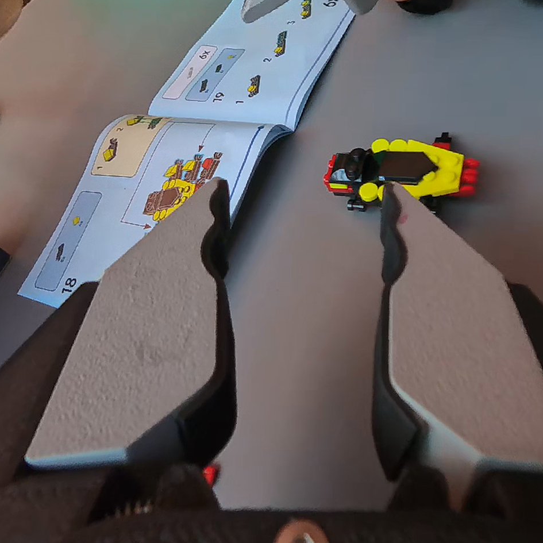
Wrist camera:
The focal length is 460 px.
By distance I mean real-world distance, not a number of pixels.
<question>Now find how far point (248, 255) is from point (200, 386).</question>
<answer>about 145 millimeters</answer>
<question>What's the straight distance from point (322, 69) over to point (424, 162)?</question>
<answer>about 114 millimeters</answer>
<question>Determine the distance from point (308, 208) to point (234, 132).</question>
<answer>about 56 millimeters</answer>
